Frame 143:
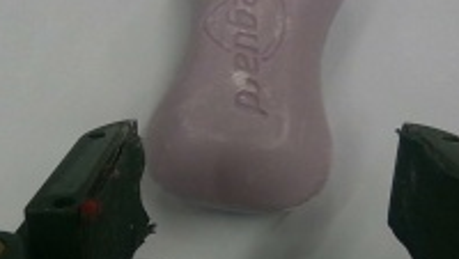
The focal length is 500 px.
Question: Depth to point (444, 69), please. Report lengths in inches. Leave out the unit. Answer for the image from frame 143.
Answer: 6.2

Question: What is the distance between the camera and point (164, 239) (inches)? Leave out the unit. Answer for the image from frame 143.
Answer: 5.8

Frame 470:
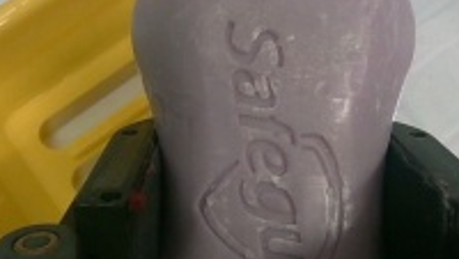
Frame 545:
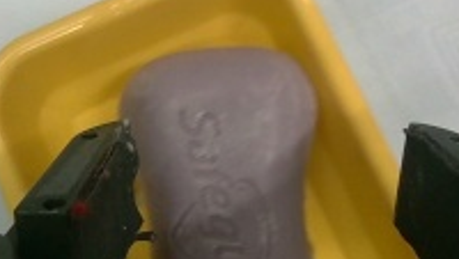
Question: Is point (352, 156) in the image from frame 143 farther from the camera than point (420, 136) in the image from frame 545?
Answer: yes

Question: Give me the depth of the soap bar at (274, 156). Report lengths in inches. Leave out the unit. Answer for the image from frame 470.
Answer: 2.7

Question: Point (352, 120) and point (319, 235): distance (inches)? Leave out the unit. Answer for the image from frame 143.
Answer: 1.5

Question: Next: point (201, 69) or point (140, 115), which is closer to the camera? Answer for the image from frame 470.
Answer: point (201, 69)

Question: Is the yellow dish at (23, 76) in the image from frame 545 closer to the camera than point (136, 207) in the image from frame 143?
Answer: no

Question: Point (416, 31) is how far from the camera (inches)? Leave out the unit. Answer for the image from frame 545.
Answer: 6.5

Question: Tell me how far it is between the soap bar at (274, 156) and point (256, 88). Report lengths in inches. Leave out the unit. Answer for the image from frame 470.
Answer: 0.4

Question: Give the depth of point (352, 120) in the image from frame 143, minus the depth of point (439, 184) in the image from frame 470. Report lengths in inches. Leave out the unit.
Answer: 3.3

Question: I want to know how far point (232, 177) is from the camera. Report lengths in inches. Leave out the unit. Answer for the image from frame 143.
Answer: 4.9

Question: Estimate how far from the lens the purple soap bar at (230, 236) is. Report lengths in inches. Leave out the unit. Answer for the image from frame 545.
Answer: 4.6

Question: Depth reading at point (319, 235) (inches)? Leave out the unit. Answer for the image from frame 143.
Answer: 5.6

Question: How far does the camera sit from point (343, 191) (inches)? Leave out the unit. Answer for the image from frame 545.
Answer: 5.7

